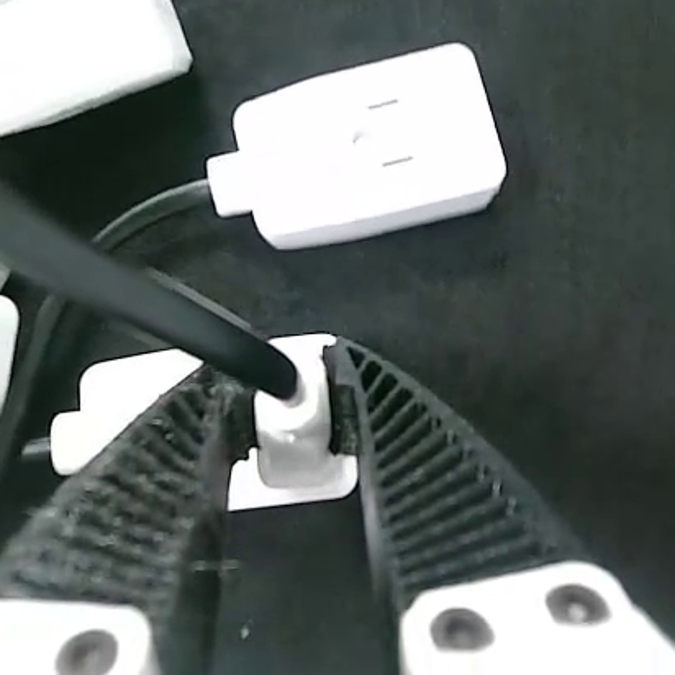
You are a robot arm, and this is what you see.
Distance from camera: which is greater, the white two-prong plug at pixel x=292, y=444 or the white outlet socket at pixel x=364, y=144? the white outlet socket
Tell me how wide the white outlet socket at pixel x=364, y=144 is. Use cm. 3 centimetres
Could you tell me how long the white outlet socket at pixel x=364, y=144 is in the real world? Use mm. 56 millimetres
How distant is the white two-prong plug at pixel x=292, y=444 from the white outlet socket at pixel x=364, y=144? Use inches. 2 inches
